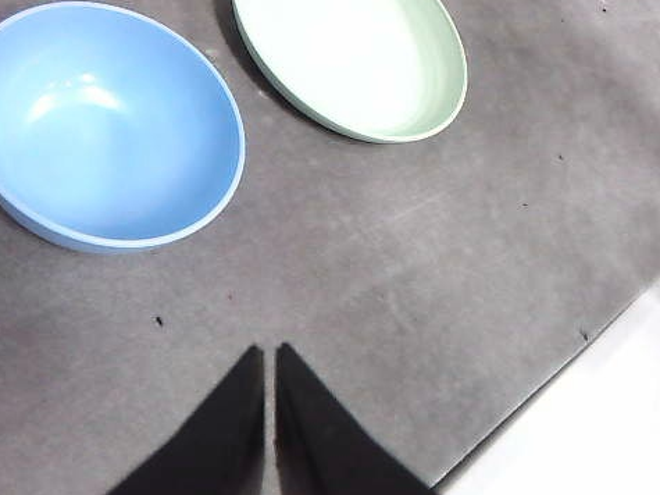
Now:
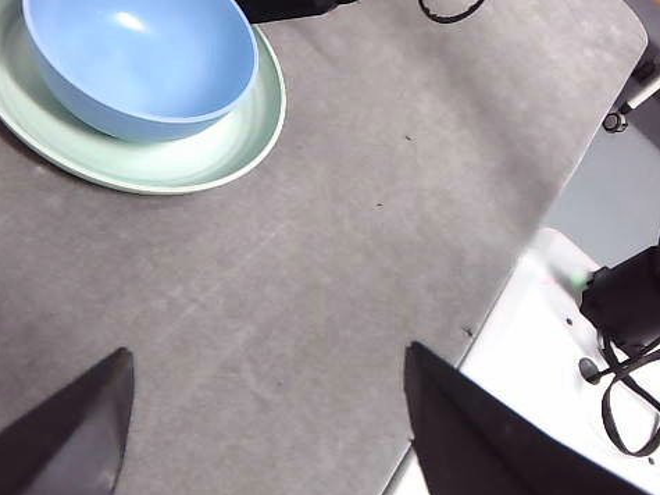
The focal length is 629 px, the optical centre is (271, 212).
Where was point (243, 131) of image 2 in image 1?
[422, 107]
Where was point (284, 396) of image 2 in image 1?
[417, 330]
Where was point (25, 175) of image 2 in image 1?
[250, 95]
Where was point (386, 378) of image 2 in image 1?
[505, 348]
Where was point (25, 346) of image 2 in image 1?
[231, 221]
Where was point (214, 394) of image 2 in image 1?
[363, 307]
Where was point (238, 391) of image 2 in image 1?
[382, 312]
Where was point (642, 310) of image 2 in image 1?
out of view
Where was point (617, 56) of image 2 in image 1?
out of view
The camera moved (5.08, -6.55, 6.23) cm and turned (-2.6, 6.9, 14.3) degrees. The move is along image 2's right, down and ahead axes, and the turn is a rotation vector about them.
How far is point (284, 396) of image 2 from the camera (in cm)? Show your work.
In image 1: (417, 330)
Lens distortion: small
Without the rotation = (417, 330) rotated by (2.6, -6.9, -14.3) degrees = (359, 269)
Parallax in y = 269 − 396 = -127 px
Pixels from centre = 269 − 212 = 57 px
Depth = (focal length × move down − pixels from centre × move ahead) ÷ parallax = (629 × (-6.55) − 57 × 6.23) ÷ (-127) = (-4119.95 − 355.11) ÷ (-127) = -4475.06 ÷ (-127) = 35.2 cm
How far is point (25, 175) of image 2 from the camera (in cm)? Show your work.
In image 1: (250, 95)
Lens distortion: small
Without the rotation = (250, 95) rotated by (2.6, -6.9, -14.3) degrees = (141, 82)
Parallax in x = 141 − 25 = 116 px
Pixels from centre = 141 − 271 = -130 px
Depth = (focal length × move right − pixels from centre × move ahead) ÷ parallax = (629 × 5.08 − (-130) × 6.23) ÷ 116 = (3195.32 − (-809.9)) ÷ 116 = 4005.22 ÷ 116 = 34.5 cm
